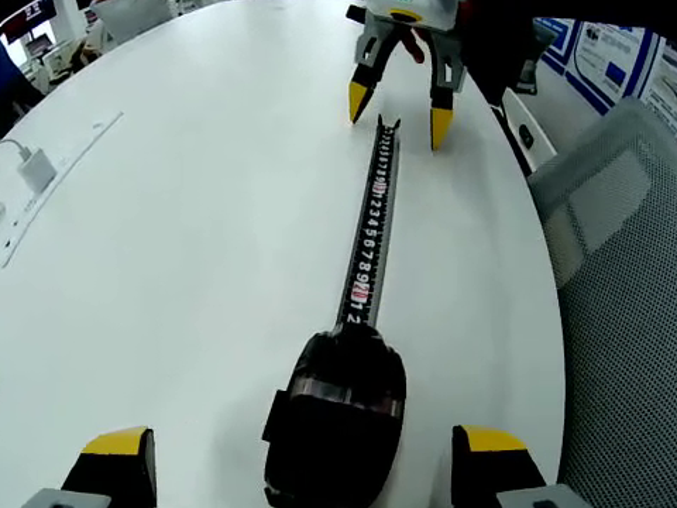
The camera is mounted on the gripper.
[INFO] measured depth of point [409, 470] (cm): 13.9
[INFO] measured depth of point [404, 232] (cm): 23.6
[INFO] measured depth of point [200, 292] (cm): 19.4
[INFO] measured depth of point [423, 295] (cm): 20.6
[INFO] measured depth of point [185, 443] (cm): 13.6
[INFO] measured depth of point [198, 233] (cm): 22.2
